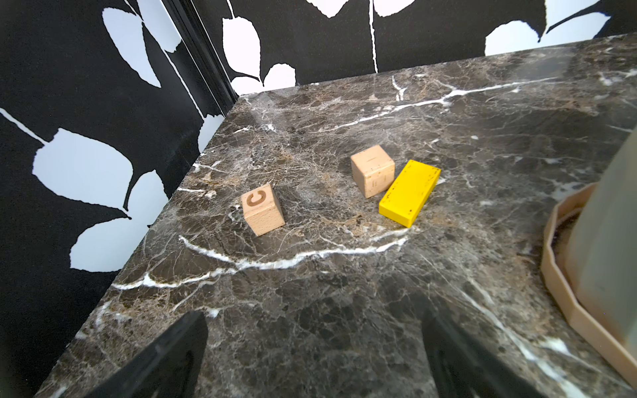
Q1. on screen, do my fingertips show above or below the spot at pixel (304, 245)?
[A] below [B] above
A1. [A] below

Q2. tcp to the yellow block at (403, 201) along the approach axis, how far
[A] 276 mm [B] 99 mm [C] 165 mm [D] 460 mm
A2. [B] 99 mm

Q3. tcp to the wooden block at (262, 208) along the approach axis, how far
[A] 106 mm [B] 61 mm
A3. [A] 106 mm

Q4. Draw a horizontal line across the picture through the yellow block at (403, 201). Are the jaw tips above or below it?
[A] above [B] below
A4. [B] below

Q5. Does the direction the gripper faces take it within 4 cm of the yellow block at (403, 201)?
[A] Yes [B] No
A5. [B] No

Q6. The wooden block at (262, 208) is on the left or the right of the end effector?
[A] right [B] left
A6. [B] left

